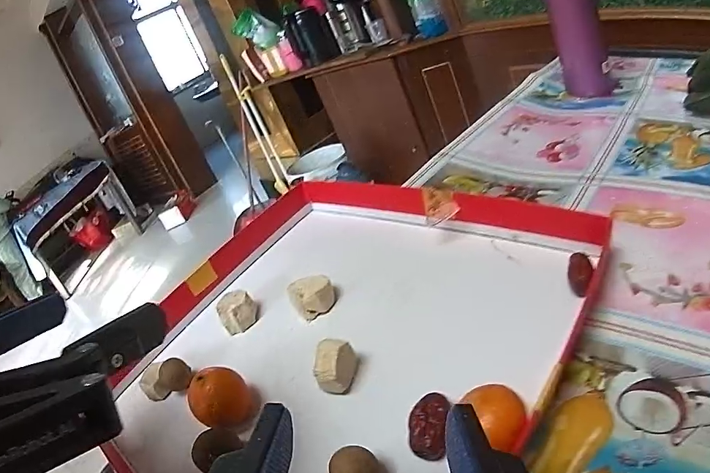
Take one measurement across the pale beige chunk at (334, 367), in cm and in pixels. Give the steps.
True span ≈ 2.8 cm
Opposite edges: (329, 393), (340, 340)
Span in the image = sqrt((340 - 329)^2 + (393 - 340)^2) = 54 px
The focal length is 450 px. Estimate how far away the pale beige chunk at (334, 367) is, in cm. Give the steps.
Depth = focal length * true span / span in the image = 450 * 2.8 / 54 = 23.3 cm
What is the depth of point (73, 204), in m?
2.945
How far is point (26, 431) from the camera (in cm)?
9.9
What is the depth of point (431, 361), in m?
0.229
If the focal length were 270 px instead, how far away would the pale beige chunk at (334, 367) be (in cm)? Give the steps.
Depth = focal length * true span / span in the image = 270 * 2.8 / 54 = 14.0 cm
